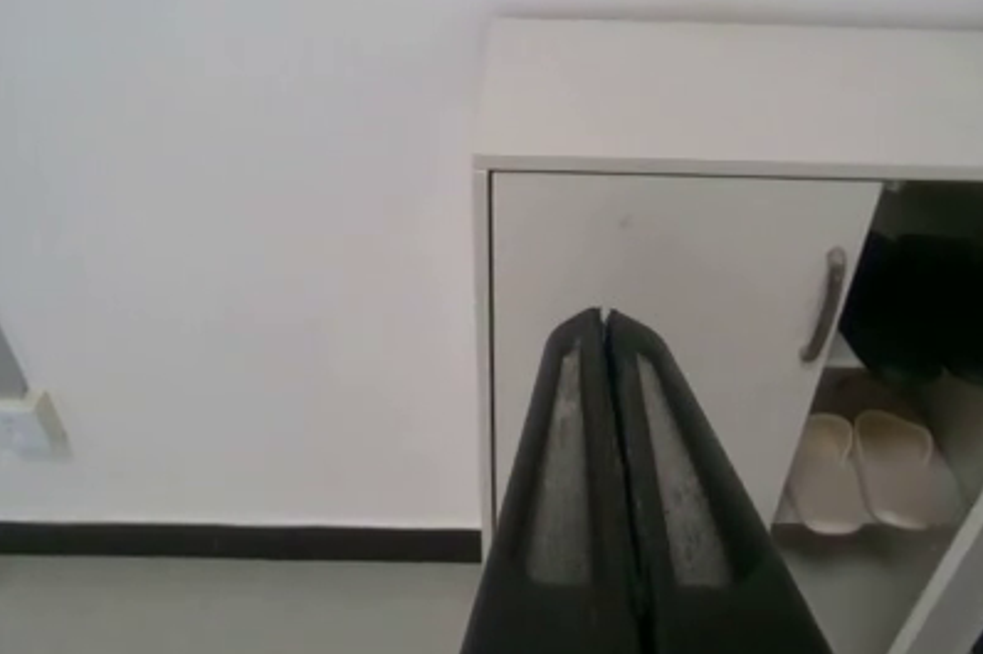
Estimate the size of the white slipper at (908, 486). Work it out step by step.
True size: about 13.9 cm
Edge pixels: (886, 413), (921, 528)
Size in pixels = sqrt((921 - 886)^2 + (528 - 413)^2) = 120 px
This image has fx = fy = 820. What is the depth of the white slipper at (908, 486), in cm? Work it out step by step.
Distance = focal length * true size / size in pixels = 820 * 13.9 / 120 = 95.0 cm
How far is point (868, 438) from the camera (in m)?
0.930
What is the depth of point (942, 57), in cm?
67.8
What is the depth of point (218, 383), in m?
1.011
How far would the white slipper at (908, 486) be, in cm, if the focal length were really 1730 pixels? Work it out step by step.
Distance = focal length * true size / size in pixels = 1730 * 13.9 / 120 = 200.4 cm
